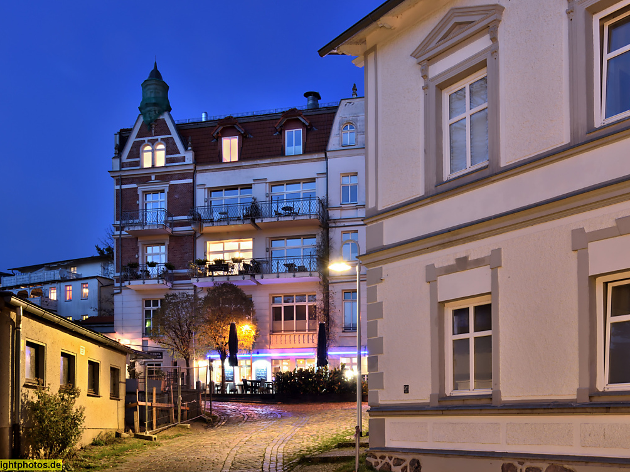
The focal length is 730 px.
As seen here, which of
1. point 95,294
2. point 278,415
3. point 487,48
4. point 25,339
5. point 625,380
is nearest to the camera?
point 625,380

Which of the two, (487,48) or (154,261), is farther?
(154,261)

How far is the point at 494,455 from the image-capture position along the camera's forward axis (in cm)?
1034

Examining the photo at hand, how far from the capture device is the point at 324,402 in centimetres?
3170

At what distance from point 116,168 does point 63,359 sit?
3106cm

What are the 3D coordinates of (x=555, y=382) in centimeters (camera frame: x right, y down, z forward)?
(314, 191, 959)

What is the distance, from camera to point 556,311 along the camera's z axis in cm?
966

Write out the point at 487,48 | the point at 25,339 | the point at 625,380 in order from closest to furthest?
the point at 625,380
the point at 487,48
the point at 25,339

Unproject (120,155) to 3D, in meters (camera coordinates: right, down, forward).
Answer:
(-12.36, -5.11, 46.72)

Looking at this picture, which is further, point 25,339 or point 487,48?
point 25,339

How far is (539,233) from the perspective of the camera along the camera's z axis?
33.1ft

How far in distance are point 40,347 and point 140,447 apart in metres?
4.29

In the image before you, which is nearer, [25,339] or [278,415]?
[25,339]

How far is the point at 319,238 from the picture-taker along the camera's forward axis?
42376 millimetres

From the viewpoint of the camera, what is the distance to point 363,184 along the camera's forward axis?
41570 millimetres

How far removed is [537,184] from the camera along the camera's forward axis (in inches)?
400

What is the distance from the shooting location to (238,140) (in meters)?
45.5

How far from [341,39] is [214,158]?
32025 mm

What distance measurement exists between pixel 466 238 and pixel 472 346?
65.5 inches

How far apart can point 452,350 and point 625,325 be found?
3252 millimetres

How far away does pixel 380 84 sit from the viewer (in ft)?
45.1

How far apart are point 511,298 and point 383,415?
3539mm

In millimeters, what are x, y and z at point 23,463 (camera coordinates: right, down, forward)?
(-5396, 4216, 13588)
